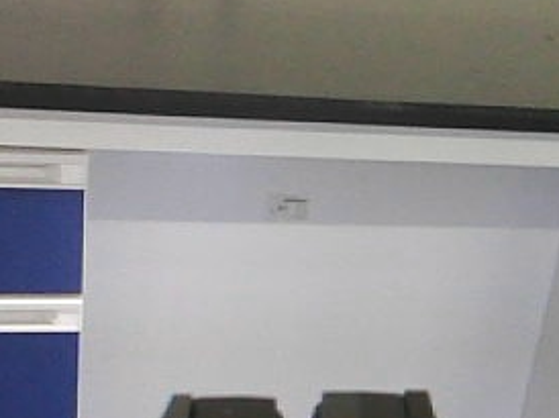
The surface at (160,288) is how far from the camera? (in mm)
The depth of the surface at (160,288) is 1396 millimetres.
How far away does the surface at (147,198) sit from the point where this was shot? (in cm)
From where the picture was taken, the surface at (147,198) is about 134.0 centimetres away.
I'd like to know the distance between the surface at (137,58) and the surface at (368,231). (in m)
Between the surface at (137,58) and the surface at (368,231), the distance is 0.559 metres.
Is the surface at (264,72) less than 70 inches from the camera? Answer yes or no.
yes
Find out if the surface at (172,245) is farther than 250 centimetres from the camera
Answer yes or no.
no
